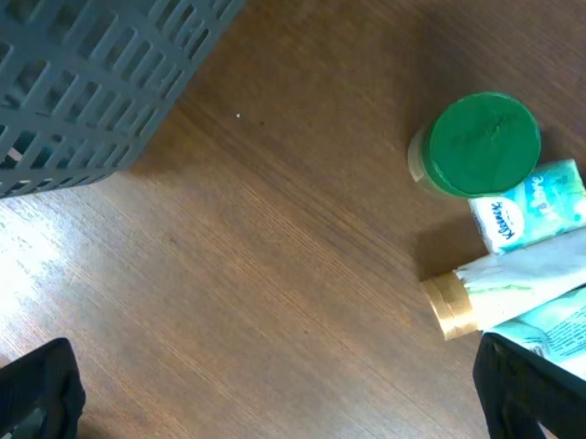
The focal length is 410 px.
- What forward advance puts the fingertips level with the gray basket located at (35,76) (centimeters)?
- 12.7 centimeters
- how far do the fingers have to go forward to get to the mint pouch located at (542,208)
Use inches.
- 7.8 inches
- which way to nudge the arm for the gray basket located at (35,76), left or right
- left
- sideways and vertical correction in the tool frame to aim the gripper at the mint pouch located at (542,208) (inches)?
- 7.7 inches to the right, 2.1 inches down
